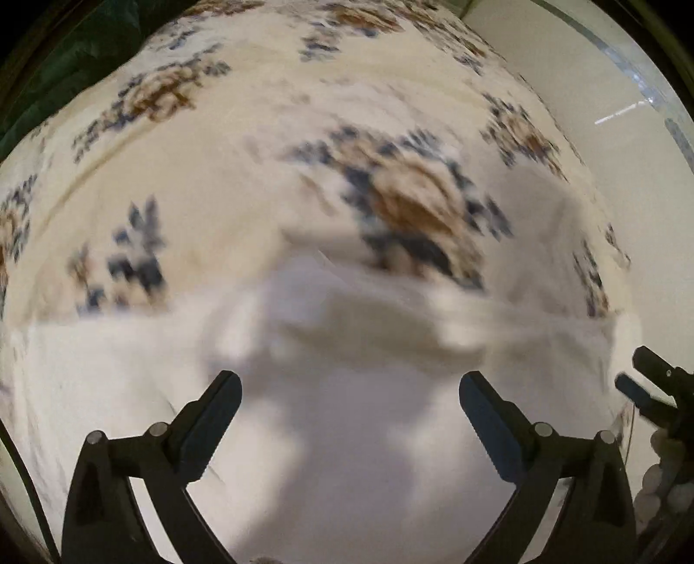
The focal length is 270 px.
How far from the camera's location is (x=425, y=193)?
25.2cm

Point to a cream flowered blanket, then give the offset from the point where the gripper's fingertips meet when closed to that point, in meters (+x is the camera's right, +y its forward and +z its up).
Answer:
(242,181), offset (-0.093, 0.080, 0.134)

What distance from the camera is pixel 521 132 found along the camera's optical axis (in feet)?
1.143

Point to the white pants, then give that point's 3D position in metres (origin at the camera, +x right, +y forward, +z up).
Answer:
(338, 417), at (-0.006, 0.180, -0.090)

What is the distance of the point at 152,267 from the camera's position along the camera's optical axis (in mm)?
174

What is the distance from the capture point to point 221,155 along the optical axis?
213 millimetres

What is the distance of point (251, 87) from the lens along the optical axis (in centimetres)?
24.5

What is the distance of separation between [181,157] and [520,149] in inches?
19.11

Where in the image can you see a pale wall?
(607,74)

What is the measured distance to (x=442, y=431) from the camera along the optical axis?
191 millimetres

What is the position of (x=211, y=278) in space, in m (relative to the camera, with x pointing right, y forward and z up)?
(-0.103, 0.185, 0.011)

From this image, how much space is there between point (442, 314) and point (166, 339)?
222 mm

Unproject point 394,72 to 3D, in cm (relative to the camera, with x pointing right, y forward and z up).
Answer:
(7.2, 30.2, 33.9)

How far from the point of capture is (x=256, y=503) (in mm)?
144

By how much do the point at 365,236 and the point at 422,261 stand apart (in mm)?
56

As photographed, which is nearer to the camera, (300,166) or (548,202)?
(300,166)

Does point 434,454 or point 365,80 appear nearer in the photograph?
point 434,454

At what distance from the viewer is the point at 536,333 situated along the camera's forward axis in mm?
228

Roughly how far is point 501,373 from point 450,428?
0.073m
